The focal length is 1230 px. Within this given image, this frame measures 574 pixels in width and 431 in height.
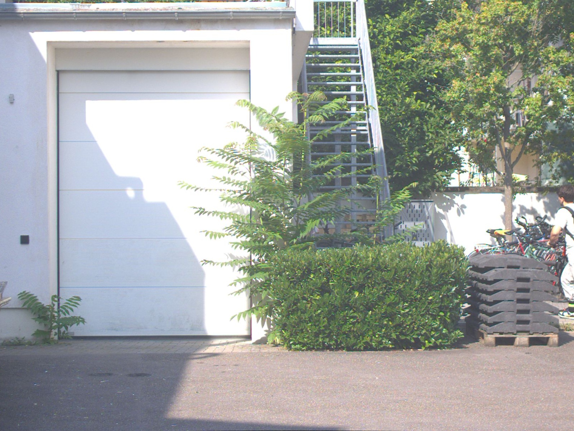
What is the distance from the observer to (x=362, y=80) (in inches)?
1027

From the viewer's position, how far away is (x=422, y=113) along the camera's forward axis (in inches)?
999

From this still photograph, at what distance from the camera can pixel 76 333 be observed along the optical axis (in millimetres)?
15317

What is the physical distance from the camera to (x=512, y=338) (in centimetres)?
1333

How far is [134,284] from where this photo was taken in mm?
15558

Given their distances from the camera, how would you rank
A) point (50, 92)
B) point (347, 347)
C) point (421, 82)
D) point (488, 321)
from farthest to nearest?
point (421, 82) > point (50, 92) > point (488, 321) > point (347, 347)

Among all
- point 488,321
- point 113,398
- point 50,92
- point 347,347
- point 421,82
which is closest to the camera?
point 113,398

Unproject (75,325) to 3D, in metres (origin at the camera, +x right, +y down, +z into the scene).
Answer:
(-2.52, 1.30, 14.66)

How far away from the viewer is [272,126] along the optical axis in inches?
585

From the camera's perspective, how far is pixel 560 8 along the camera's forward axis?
21490mm

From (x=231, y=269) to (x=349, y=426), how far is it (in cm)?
707

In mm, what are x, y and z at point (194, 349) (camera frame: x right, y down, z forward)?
(-1057, 1518, 14049)

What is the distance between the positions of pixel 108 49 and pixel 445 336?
5612 millimetres

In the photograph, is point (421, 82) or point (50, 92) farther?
point (421, 82)

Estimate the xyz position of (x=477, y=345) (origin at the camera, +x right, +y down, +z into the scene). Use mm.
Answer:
(2114, 1435, 13636)

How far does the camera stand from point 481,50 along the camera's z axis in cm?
2117

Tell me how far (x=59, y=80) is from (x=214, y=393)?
20.0 feet

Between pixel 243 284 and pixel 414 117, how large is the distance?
1170 centimetres

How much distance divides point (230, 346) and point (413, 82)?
1239 cm

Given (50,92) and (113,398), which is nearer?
(113,398)

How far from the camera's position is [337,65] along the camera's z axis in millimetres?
22433

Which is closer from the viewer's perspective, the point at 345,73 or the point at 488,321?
the point at 488,321

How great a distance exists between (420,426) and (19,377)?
4025 millimetres
